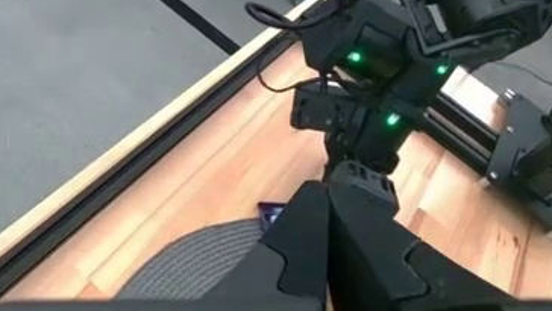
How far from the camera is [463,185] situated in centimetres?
62.7

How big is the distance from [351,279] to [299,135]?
1.620 ft

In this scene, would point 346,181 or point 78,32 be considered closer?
point 346,181

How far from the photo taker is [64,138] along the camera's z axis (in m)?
1.39

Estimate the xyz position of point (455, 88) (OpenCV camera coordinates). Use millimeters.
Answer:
(265, -99, 716)

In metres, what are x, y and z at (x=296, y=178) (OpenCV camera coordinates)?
(0.022, 0.024, 0.538)

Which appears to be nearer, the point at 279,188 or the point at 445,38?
the point at 445,38

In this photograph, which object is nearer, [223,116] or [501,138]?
[223,116]

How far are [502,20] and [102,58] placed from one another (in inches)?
57.27

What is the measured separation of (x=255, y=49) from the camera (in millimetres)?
608

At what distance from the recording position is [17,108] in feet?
4.57

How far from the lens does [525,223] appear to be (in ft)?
2.06

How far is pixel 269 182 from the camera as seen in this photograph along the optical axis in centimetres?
52.2

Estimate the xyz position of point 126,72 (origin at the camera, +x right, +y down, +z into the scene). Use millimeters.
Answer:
(-488, -274, 1593)

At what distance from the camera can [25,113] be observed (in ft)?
4.56

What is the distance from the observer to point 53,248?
41.0 centimetres

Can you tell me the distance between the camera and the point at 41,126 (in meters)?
1.39

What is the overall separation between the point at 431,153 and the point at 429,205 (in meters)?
0.08

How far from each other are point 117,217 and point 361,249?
40.2 cm

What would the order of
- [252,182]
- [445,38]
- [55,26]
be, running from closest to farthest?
1. [445,38]
2. [252,182]
3. [55,26]

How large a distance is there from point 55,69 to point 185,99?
3.801 ft

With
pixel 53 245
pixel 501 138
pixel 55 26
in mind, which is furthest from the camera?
pixel 55 26

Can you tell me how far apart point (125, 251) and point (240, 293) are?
15.52 inches
